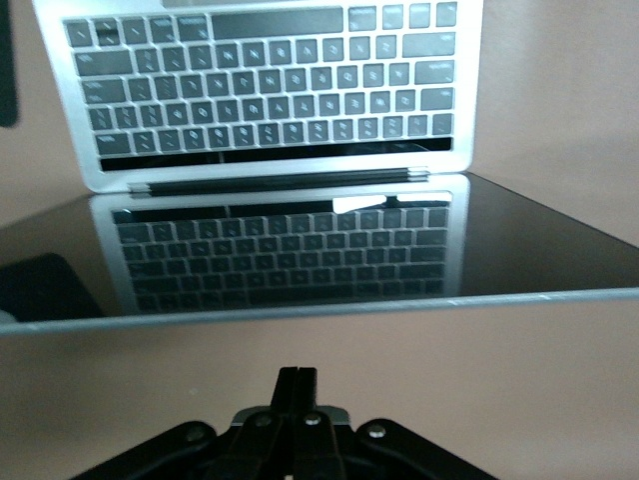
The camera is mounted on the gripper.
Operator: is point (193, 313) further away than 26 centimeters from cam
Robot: No.
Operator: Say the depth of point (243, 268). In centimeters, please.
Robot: That's 17.8 centimeters.
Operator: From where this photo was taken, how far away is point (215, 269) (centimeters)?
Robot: 17.8 centimeters from the camera.
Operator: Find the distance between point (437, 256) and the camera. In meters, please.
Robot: I'd say 0.171 meters.
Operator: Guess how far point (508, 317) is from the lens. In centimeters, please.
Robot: Looks like 35.7 centimeters.
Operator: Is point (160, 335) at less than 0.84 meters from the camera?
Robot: Yes.
